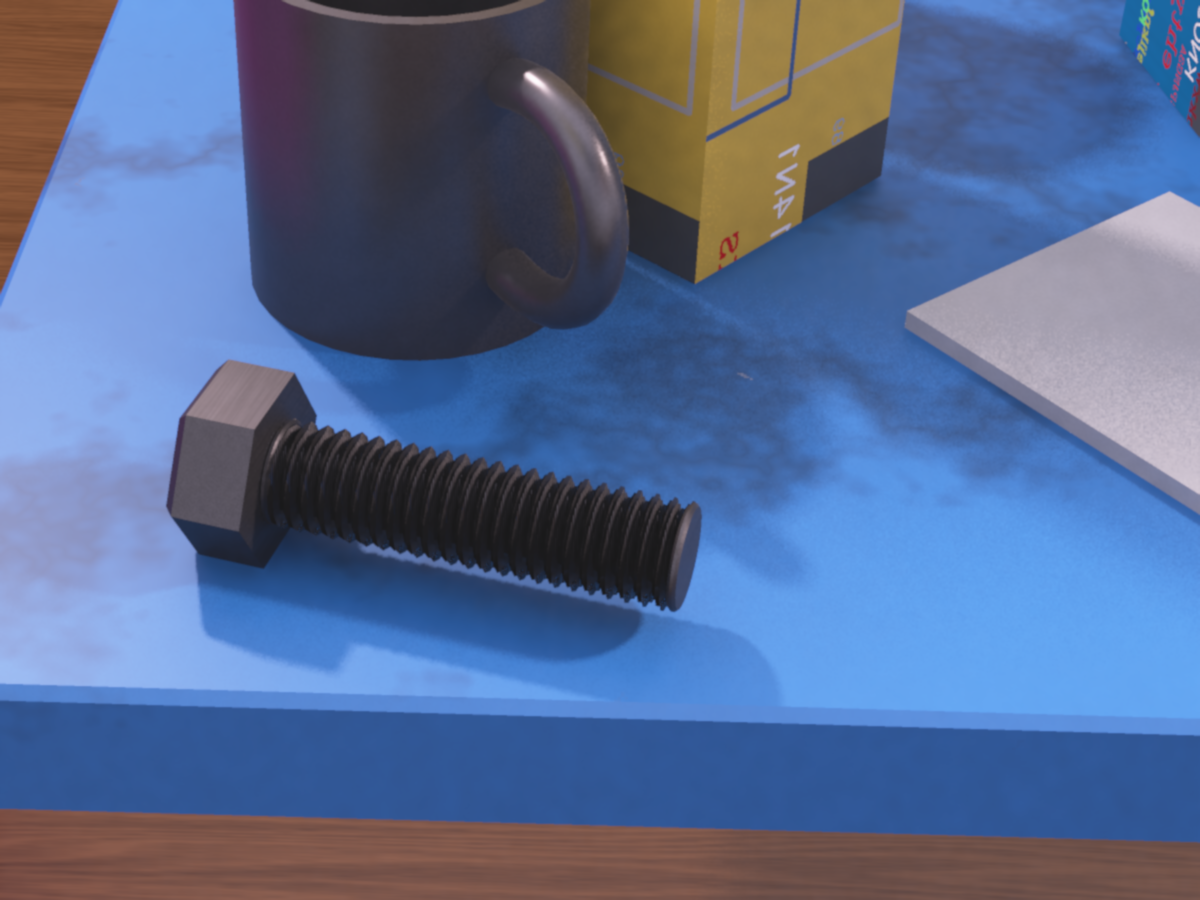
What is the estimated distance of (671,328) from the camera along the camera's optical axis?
46.3 cm

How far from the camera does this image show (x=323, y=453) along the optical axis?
0.386m

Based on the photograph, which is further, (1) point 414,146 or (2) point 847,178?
(2) point 847,178

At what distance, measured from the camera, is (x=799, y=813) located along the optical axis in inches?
15.15

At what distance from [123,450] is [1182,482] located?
0.665 ft

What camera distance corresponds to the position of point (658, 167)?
468mm

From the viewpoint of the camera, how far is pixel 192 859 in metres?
1.309

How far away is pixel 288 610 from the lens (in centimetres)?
38.7

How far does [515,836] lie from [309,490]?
0.978m

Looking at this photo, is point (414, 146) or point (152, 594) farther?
point (414, 146)

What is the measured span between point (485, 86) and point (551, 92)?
0.70 inches

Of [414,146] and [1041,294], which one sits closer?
[414,146]

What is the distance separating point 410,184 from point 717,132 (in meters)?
0.070

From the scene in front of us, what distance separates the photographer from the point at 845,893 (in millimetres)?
1308

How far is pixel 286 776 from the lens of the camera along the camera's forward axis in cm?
38.0

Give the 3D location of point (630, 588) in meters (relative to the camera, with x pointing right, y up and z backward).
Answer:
(0.005, -0.024, -0.376)

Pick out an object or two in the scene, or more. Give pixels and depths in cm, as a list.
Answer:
- mug (426, 172): 42.4 cm

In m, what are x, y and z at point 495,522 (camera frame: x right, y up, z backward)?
(-0.018, -0.012, -0.377)
